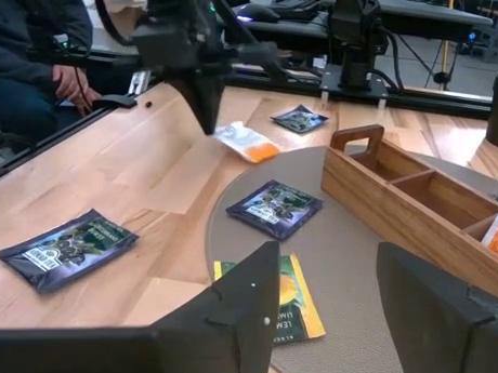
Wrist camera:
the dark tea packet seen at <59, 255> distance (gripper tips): 240 mm
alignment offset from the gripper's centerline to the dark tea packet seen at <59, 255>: left by 188 mm, then down by 75 mm
